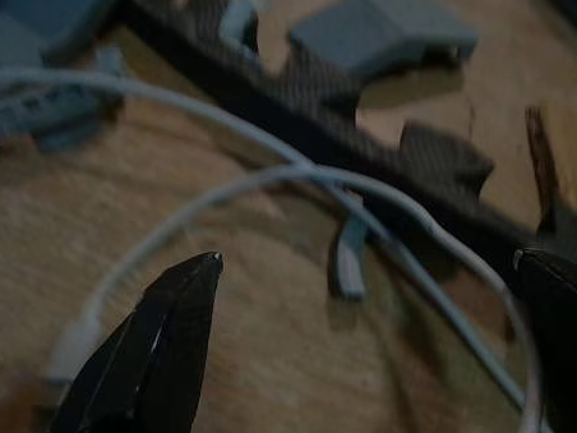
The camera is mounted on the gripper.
**Is point (337, 381) or the dark carbon-weave bar at pixel (344, 129) the nearer one?**
Point (337, 381).

**Find the distance between point (167, 220) and the camera. Round it.**
14 cm.

**Determine whether point (350, 118) or point (439, 325) is closer to the camera.**
Point (439, 325).

**Is the separation between point (341, 405) and the camera under 6 cm? Answer yes or no.**
No.

**i need the depth for point (216, 374)
Round it.**
12 cm.

**What's the depth to point (230, 362)? Round it.**
12 cm.

